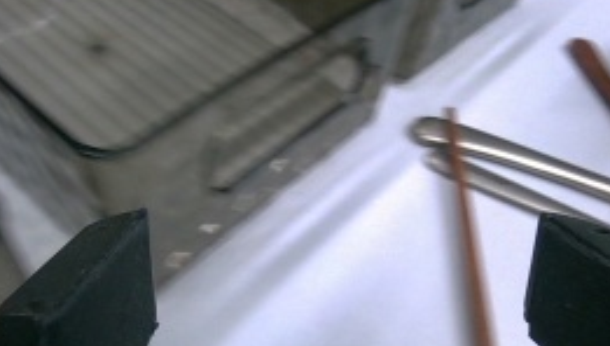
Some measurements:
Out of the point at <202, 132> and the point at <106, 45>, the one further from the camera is the point at <106, 45>.
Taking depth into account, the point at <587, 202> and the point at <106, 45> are 25.2 cm apart.
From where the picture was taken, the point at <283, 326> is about 18.0 cm away.
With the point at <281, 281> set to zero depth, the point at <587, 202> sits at 5.0 cm.
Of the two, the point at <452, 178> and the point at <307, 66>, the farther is the point at <452, 178>.
